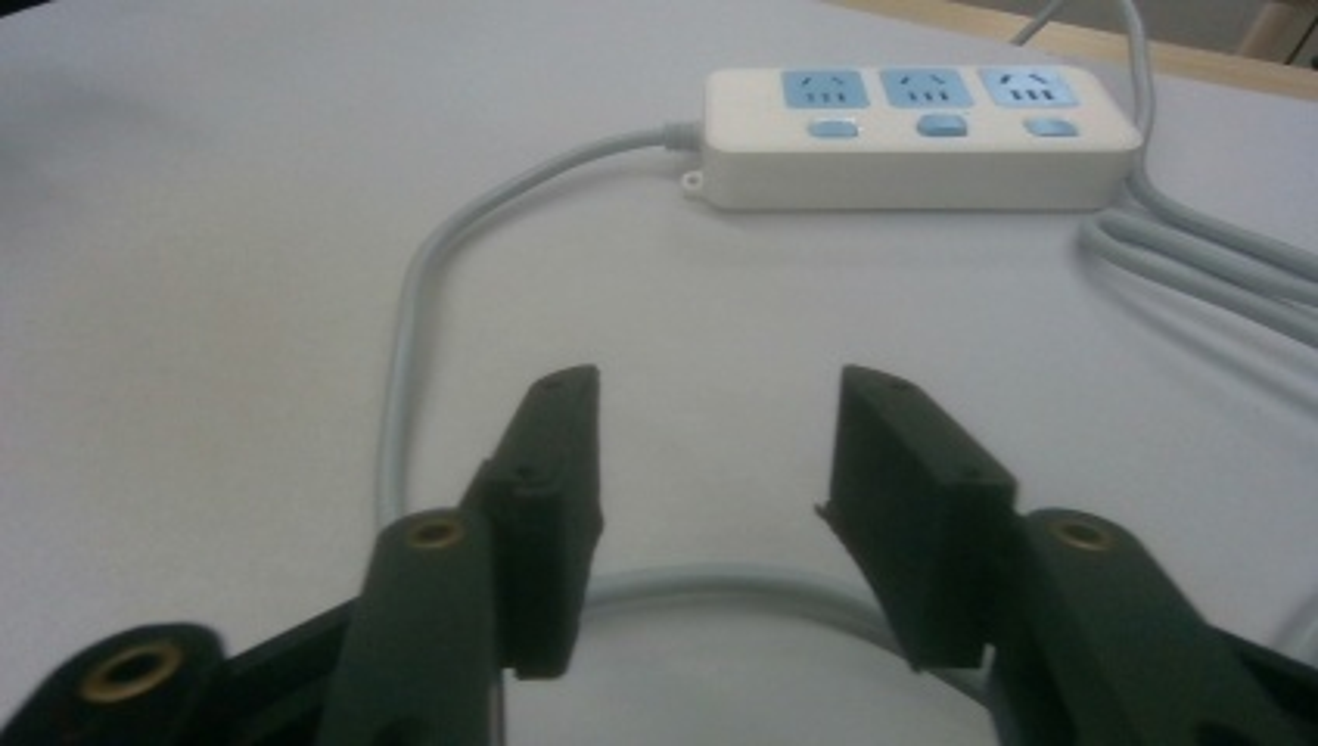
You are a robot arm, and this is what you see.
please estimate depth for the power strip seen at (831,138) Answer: 26.0 centimetres
